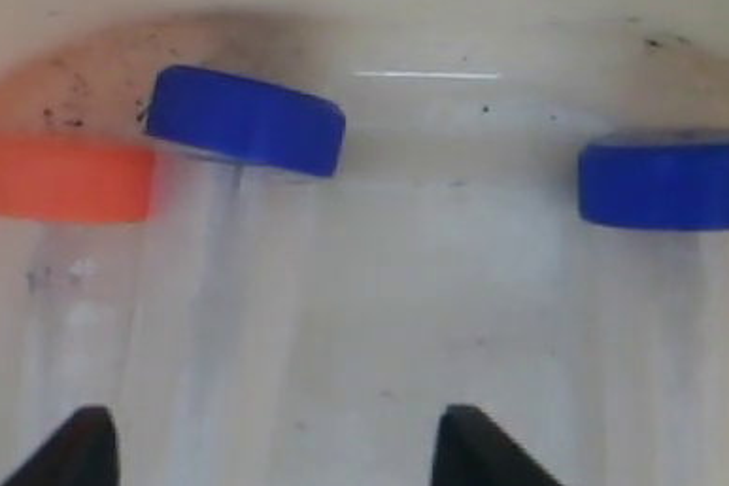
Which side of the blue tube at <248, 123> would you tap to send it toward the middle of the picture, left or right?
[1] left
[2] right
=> [1]
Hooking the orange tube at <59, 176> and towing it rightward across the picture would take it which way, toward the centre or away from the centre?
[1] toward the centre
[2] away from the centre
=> [1]
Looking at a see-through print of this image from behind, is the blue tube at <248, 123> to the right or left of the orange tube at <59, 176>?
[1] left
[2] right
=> [1]
